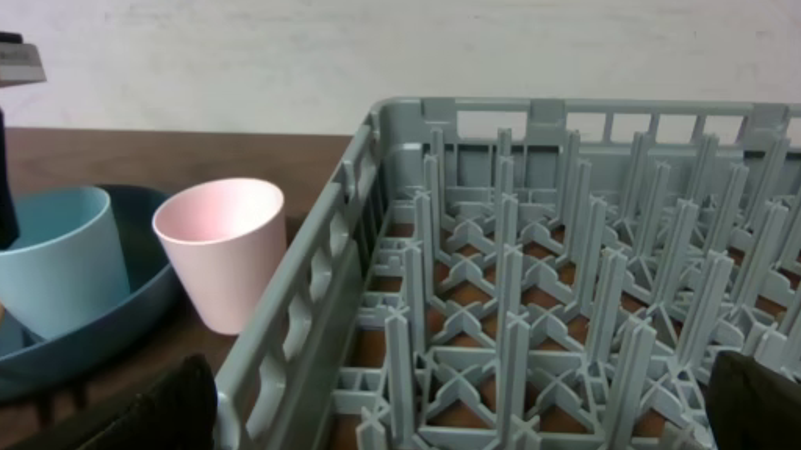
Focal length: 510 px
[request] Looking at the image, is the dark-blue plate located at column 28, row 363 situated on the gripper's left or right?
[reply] left
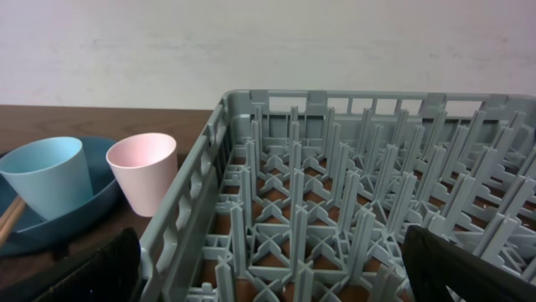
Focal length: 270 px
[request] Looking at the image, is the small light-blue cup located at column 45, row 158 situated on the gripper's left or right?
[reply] left
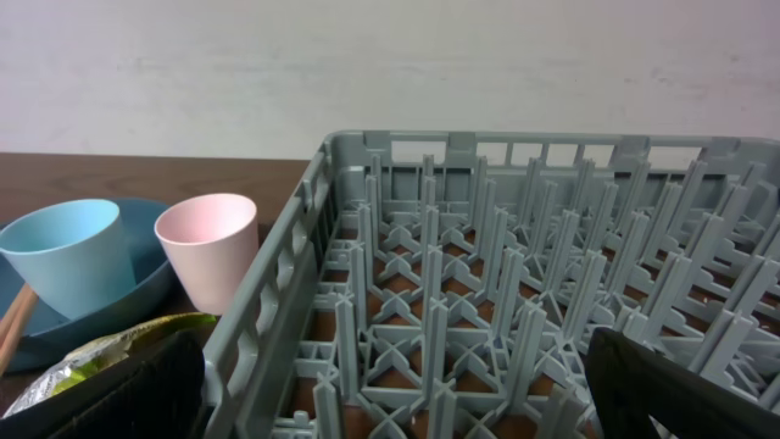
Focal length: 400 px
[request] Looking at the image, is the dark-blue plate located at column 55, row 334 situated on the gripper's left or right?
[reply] left
